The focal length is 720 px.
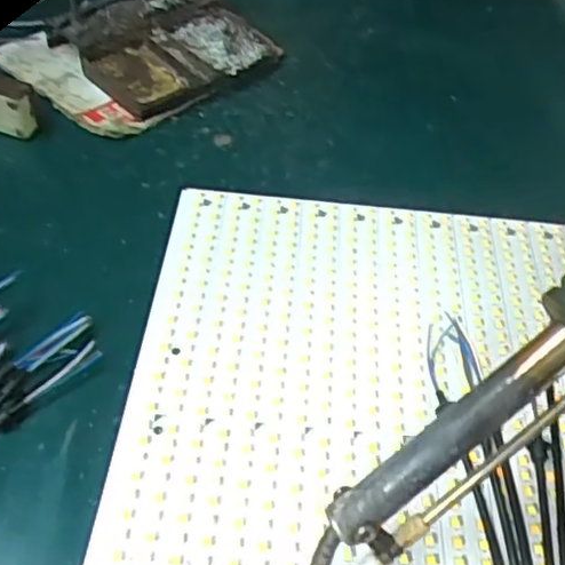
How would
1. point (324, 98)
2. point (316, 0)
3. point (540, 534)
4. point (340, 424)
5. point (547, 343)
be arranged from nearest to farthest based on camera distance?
point (547, 343) → point (540, 534) → point (340, 424) → point (324, 98) → point (316, 0)

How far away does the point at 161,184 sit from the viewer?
39.6 cm

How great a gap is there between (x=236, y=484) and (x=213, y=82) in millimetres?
280

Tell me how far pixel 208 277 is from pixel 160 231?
0.255ft

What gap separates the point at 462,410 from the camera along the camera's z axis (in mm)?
195

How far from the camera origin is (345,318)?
0.298 m

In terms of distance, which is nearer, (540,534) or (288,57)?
(540,534)

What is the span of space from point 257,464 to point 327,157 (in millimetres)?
225

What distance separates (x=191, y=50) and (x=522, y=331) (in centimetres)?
28.8

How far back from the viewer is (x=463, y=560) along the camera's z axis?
0.760ft

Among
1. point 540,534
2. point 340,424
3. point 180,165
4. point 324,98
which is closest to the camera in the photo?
point 540,534

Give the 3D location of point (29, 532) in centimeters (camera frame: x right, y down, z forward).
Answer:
(-9.2, 9.1, 26.6)

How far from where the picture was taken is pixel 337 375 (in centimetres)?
27.8

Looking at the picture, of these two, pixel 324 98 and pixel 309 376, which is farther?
pixel 324 98

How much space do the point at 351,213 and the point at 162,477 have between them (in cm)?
15.5

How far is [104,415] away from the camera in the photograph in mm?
302

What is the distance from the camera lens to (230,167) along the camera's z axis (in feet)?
1.357

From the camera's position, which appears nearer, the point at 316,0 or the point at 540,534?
the point at 540,534

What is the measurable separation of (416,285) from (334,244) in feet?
0.138

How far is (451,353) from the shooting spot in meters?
0.288

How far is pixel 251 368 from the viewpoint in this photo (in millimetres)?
278

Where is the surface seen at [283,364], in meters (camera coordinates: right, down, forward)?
(0.000, 0.032, 0.281)

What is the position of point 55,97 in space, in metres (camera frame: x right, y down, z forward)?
(-0.136, -0.111, 0.434)
